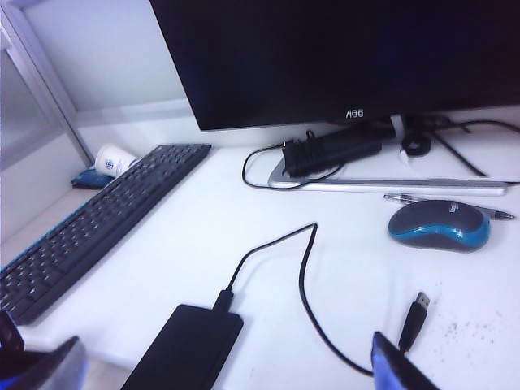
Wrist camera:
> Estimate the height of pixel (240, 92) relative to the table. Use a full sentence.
Measured up from the table, pixel (240, 92) is at 13.7 cm.
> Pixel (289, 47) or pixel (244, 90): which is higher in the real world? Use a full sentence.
The one that's higher is pixel (289, 47).
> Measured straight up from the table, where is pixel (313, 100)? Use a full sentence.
Measured up from the table, pixel (313, 100) is at 11.3 cm.
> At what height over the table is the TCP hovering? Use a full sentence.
To bring its tips level with the table, the hand must descend 22.0 cm.
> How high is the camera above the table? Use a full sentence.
The camera is 29.8 cm above the table.
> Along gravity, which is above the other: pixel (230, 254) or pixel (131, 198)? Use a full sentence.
Of pixel (230, 254) and pixel (131, 198), pixel (131, 198) is higher.
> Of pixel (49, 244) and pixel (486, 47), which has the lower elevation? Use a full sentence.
The one that's lower is pixel (49, 244).
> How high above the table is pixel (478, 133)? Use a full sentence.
Measured up from the table, pixel (478, 133) is at 0.0 cm.
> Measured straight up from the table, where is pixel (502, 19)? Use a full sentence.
Measured up from the table, pixel (502, 19) is at 17.9 cm.
